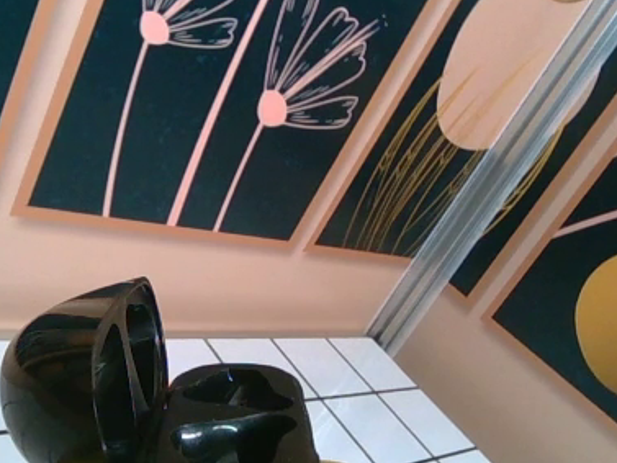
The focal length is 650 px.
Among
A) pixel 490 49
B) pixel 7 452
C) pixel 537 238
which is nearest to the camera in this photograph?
pixel 7 452

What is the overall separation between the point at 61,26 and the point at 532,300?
64.6 centimetres

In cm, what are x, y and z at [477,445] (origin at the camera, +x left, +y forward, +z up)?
(-21.7, 86.0, -27.9)

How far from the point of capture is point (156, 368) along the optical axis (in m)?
0.095

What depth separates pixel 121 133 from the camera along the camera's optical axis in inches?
20.25

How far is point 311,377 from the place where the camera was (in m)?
0.726

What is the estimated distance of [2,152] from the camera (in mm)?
458

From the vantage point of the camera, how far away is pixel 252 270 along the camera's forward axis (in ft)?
2.345

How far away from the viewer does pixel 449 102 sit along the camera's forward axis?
0.755 m

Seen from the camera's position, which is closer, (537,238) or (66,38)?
(66,38)

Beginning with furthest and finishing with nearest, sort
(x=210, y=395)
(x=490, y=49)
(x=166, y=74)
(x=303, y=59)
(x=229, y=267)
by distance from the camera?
(x=490, y=49) → (x=229, y=267) → (x=303, y=59) → (x=166, y=74) → (x=210, y=395)

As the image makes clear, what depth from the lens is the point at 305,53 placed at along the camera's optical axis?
1.919ft

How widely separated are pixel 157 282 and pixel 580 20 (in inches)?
22.75

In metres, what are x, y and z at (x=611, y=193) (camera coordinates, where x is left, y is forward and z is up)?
(-0.347, 0.800, 0.042)

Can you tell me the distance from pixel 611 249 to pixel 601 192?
0.224ft

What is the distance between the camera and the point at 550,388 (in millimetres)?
814

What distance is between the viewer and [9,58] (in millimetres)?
425

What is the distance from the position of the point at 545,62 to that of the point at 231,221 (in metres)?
0.443

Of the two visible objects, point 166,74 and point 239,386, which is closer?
point 239,386

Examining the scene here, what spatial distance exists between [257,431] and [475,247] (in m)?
0.844

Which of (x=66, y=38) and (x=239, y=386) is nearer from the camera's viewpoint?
(x=239, y=386)

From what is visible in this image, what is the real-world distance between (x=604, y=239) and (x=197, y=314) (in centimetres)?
48.1

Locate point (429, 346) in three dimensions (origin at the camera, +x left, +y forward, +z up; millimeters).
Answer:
(-166, 924, -161)
